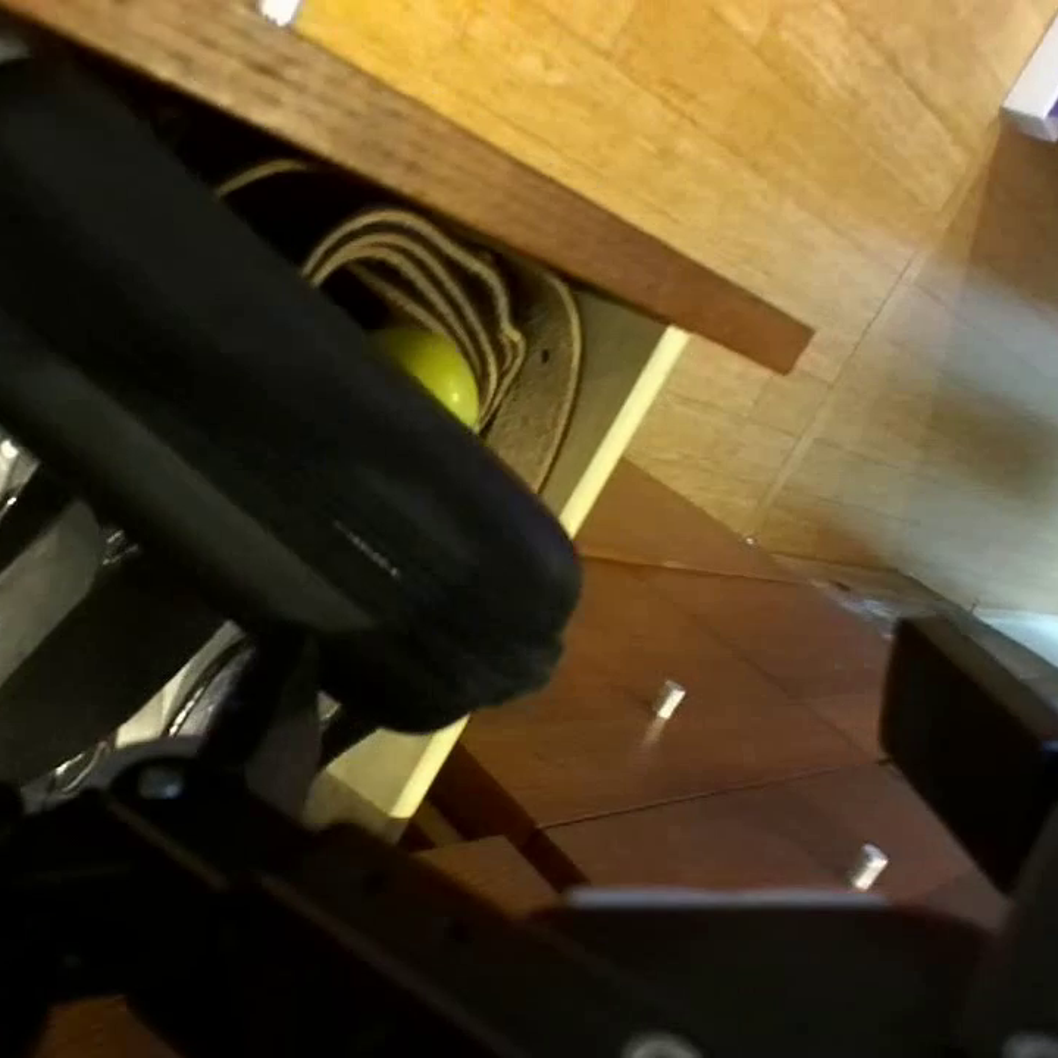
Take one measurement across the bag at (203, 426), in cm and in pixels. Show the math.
Physical span ≈ 4.1 cm
Opposite edges: (119, 525), (319, 294)
Span in pixels = √((319 − 119)² + (525 − 294)²) = 306 px
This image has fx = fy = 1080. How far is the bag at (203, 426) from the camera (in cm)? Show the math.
Distance from the camera = focal length × physical span / span in pixels = 1080 × 4.1 / 306 = 14.5 cm
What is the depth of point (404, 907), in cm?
8.6
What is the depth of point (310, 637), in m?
0.149
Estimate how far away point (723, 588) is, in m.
0.853
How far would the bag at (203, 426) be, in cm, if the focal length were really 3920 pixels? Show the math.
Distance from the camera = focal length × physical span / span in pixels = 3920 × 4.1 / 306 = 52.5 cm
